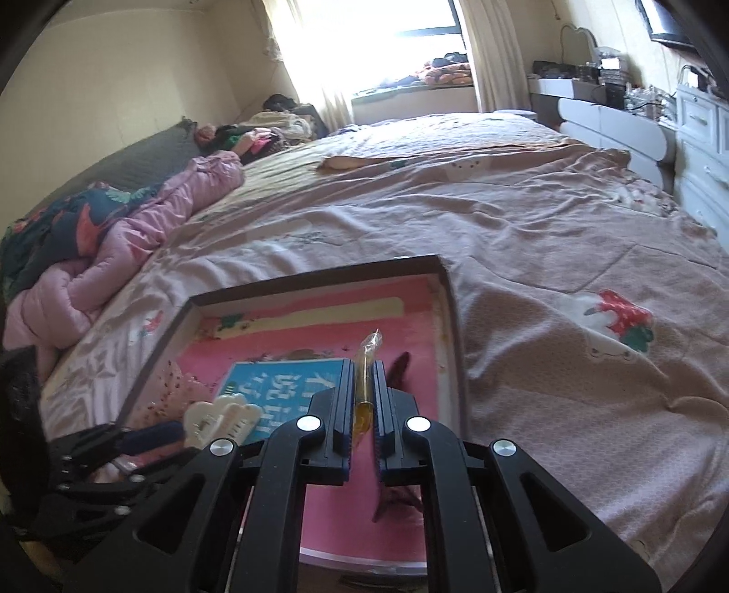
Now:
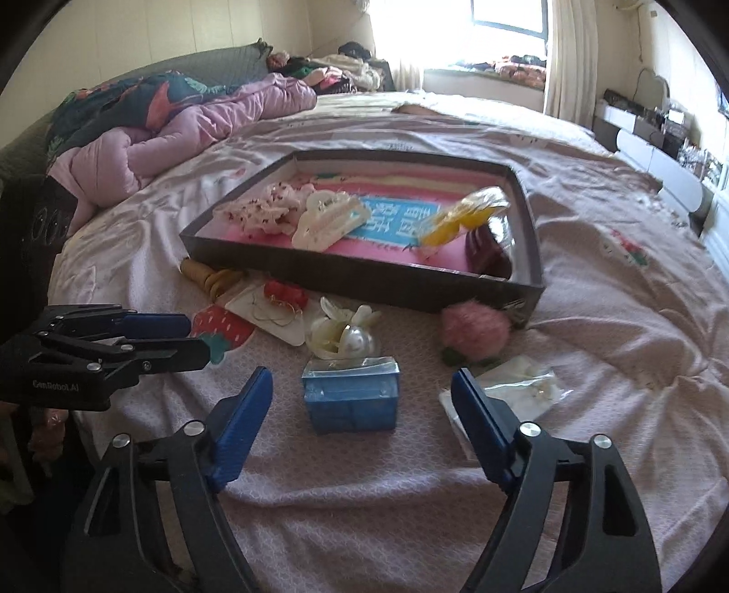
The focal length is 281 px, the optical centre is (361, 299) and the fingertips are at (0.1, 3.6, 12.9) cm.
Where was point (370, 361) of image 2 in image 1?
out of view
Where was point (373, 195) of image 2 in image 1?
[272, 357]
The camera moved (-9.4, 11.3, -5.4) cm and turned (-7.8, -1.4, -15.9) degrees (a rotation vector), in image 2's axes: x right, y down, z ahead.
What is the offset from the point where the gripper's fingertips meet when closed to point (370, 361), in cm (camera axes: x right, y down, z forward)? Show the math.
Same point in image 1: out of view, so can't triangulate
Estimated depth ≈ 12.8 cm
Right of the camera = (x - centre x) * depth / focal length = (370 - 361) * 12.8 / 281 = 0.4 cm
Down from the camera = (y - centre y) * depth / focal length = (361 - 299) * 12.8 / 281 = 2.8 cm
Offset = (right, down, depth) - fingertips = (0.4, 2.8, 12.8) - (0.1, 3.6, 12.9) = (0.3, -0.8, -0.1) cm
If I closed now, would that point be between the fingertips? yes
